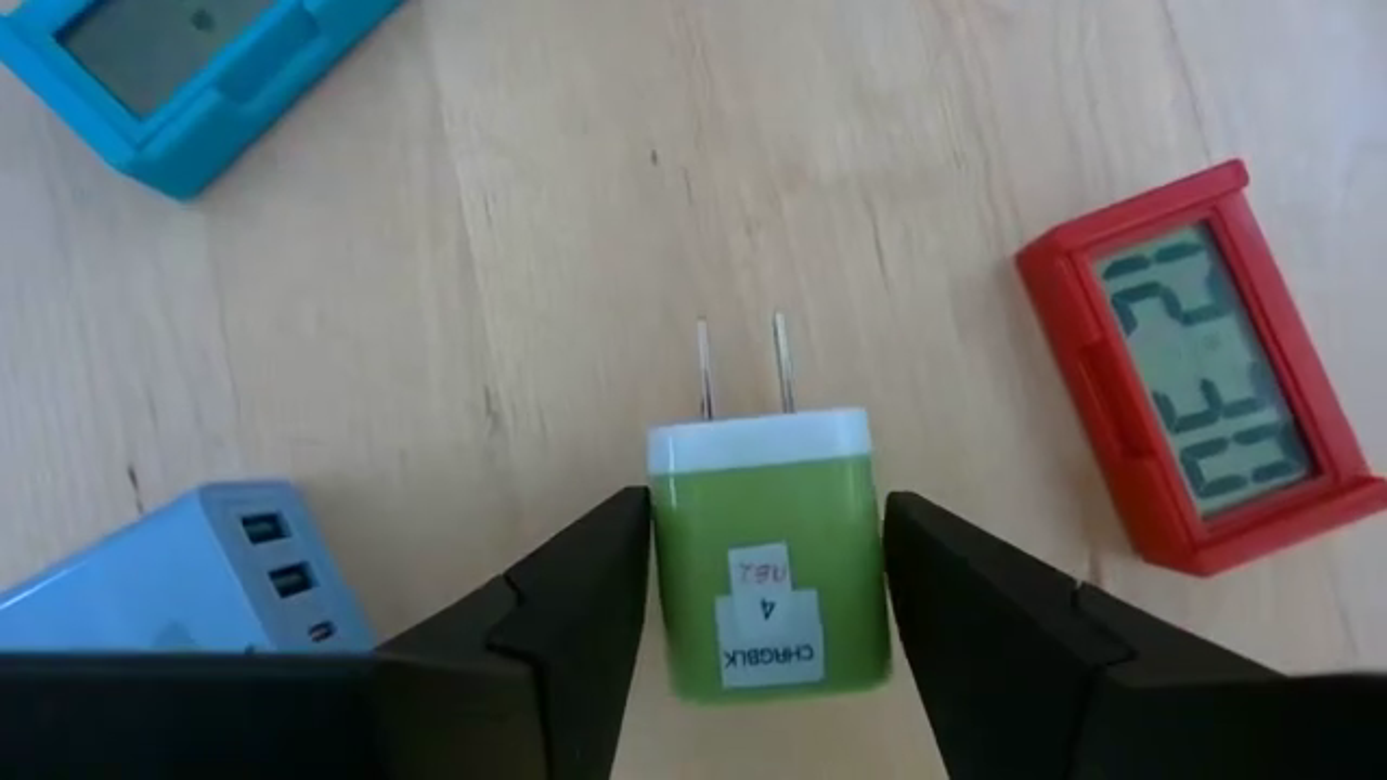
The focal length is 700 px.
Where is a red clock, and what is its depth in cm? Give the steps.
Position in the image: (1221, 434)
Edge pixels: (1130, 200), (1273, 549)
Size in pixels = √((1273 - 1130)² + (549 - 200)²) = 377 px
Physical size ≈ 6.1 cm
Depth = focal length × physical size / size in pixels = 700 × 6.1 / 377 = 11.3 cm
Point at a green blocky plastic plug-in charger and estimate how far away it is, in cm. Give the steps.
Position in the image: (768, 534)
Edge pixels: (655, 517), (875, 496)
Size in pixels = √((875 - 655)² + (517 - 496)²) = 221 px
Physical size ≈ 3.0 cm
Depth = focal length × physical size / size in pixels = 700 × 3.0 / 221 = 9.5 cm
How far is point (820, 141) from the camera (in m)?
0.132
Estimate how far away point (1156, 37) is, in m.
0.135
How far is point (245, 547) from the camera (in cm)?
10.3
